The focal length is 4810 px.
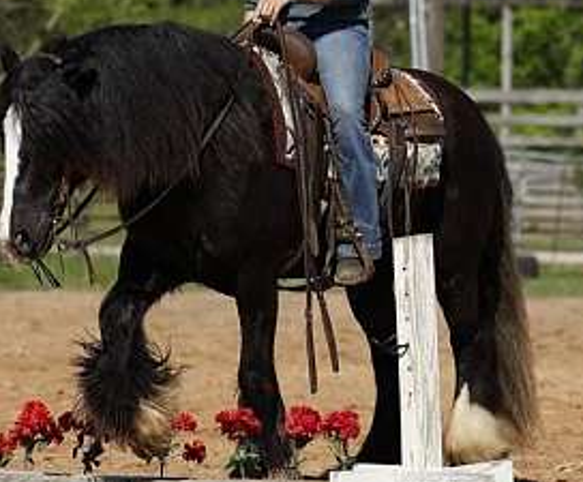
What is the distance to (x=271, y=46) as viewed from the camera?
1904cm

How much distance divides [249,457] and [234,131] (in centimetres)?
131

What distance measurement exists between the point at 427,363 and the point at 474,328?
3.25 m

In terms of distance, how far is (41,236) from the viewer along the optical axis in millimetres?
16535

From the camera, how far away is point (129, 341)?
17.9 meters

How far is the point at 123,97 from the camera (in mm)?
17297

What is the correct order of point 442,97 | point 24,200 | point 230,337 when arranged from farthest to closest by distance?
point 230,337
point 442,97
point 24,200

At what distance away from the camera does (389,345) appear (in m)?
19.0

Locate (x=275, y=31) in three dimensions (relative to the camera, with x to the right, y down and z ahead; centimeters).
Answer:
(-6, -83, 1888)

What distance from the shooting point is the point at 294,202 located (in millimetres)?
18770

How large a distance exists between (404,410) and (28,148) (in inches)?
77.8

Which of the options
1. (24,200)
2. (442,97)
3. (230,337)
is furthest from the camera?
(230,337)

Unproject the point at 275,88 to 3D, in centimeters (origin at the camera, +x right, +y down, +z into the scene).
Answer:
(-6, -60, 1879)

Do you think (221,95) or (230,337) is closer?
(221,95)

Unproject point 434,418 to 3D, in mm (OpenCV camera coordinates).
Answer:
(522, 652, 17653)

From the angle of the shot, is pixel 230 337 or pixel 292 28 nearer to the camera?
pixel 292 28

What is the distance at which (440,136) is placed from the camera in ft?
66.3

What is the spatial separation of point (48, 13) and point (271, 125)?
4104 cm

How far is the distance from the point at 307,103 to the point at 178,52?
1.08 m

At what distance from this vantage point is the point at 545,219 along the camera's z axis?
60.2 m

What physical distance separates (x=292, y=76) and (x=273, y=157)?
41cm

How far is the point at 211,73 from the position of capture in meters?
18.2

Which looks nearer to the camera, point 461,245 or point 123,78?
point 123,78
